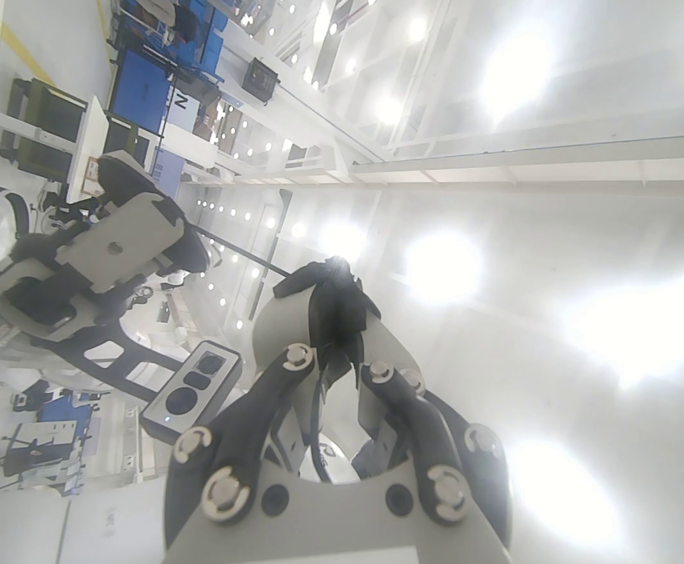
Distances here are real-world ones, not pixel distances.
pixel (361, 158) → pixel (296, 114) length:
38.6 in.
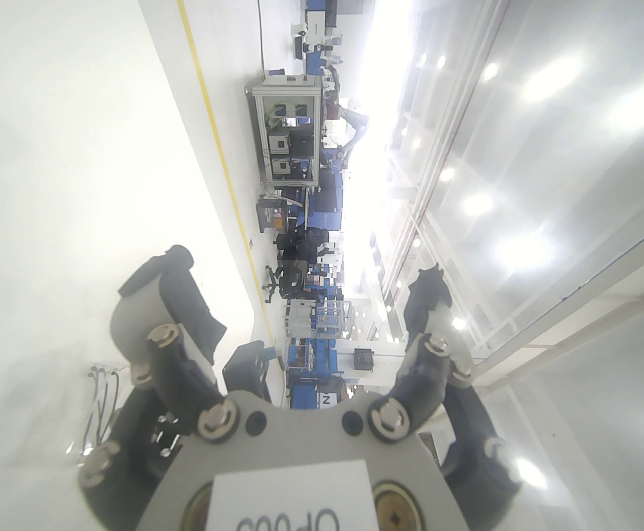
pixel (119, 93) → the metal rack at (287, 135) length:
117.5 in.
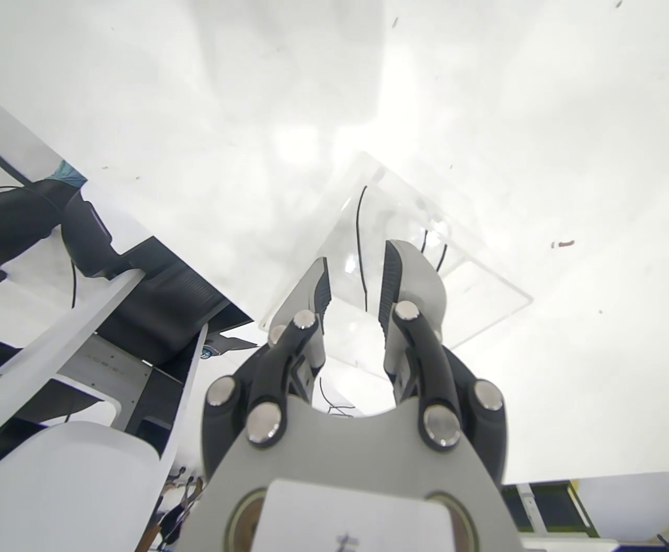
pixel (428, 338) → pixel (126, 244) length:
27.2 in.
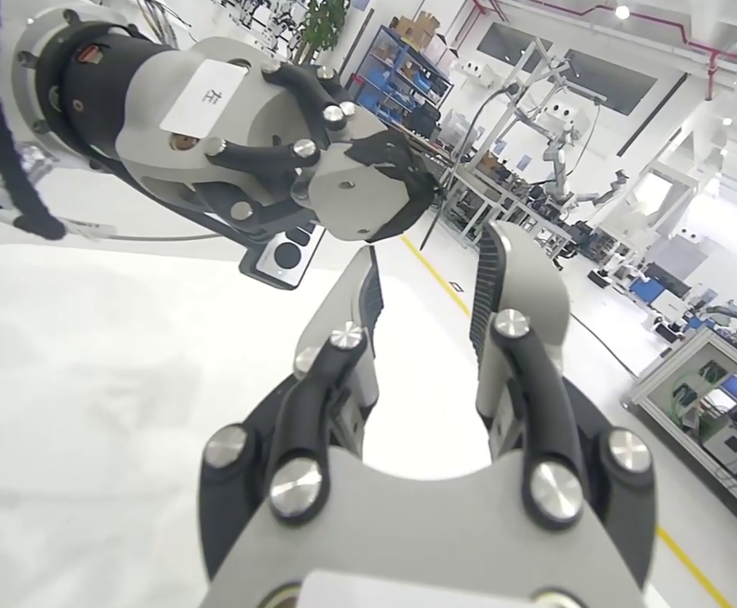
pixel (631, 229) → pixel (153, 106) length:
274.9 in.
